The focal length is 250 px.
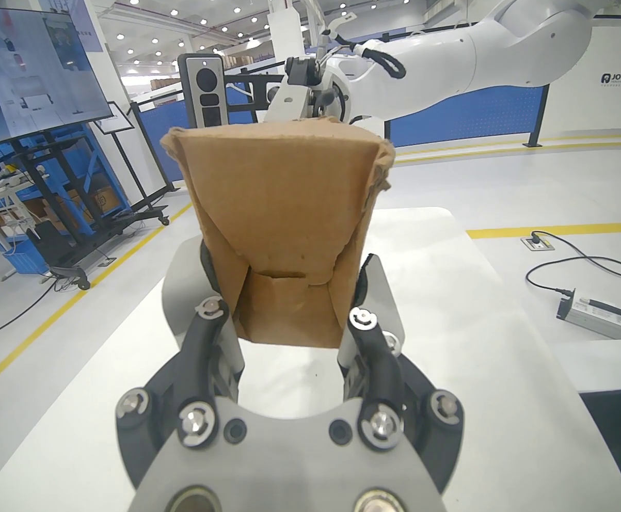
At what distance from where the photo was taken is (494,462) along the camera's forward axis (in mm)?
200

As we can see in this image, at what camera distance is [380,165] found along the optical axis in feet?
0.270

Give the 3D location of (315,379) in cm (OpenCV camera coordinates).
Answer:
(0.5, 14.0, 27.8)

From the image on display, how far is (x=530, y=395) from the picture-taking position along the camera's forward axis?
0.243m

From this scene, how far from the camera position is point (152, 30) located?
391.6cm

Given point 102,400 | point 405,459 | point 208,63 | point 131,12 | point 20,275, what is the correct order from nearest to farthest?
1. point 405,459
2. point 208,63
3. point 102,400
4. point 20,275
5. point 131,12

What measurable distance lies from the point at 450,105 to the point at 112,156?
3.555 metres

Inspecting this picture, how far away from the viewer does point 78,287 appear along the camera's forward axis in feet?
5.339

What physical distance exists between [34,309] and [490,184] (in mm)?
3498

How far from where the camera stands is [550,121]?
8.315 ft

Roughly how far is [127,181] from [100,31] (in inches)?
64.68

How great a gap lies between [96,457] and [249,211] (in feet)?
1.058

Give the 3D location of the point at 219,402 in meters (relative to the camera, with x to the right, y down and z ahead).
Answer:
(-0.024, 0.039, 0.062)

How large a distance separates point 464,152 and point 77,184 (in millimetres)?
3755

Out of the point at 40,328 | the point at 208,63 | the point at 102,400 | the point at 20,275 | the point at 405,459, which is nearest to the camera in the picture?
the point at 405,459

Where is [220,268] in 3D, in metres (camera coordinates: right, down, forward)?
(-0.040, 0.006, 0.107)

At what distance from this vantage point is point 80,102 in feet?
5.605

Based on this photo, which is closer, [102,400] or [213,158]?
[213,158]

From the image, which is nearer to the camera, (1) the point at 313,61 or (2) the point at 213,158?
(2) the point at 213,158

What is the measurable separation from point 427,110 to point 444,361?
290.1 cm

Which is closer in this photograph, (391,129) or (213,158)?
(213,158)

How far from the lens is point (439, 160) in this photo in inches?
102.94

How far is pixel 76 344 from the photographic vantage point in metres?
1.169
